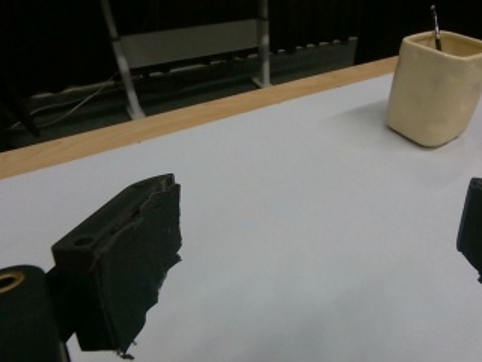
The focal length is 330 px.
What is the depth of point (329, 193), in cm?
32.7
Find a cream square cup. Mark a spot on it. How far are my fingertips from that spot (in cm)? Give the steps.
Where the fingertips would meet: pixel (317, 203), depth ≈ 11.4 cm
Cream square cup: pixel (440, 79), depth ≈ 34.0 cm
Forward = object depth - fingertip depth = 34.0 - 11.4 = 22.6 cm
Right of the fingertips ≈ 14.8 cm
Down from the fingertips ≈ -11.4 cm
Total distance = √(forward² + right² + down²) = √(22.6² + 14.8² + (-11.4)²) = 29.3 cm
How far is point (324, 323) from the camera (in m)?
0.223
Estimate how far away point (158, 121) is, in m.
0.468
